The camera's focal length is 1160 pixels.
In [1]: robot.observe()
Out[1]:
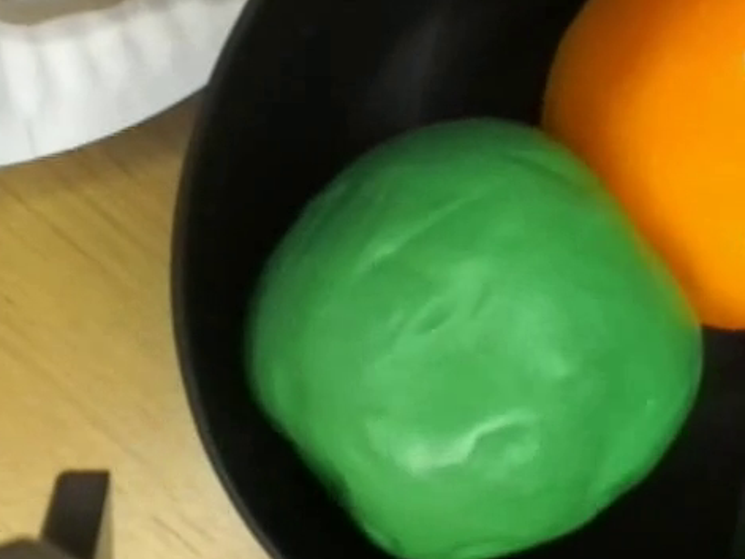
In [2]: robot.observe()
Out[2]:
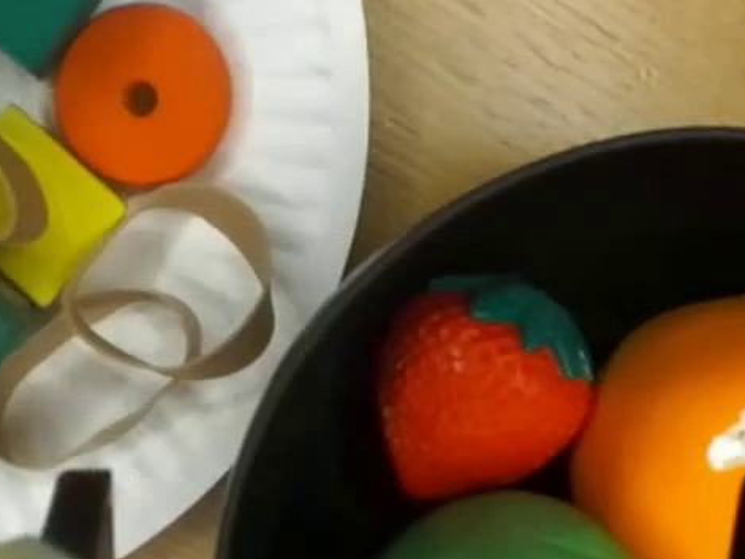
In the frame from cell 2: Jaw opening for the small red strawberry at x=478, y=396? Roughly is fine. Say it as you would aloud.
four centimetres
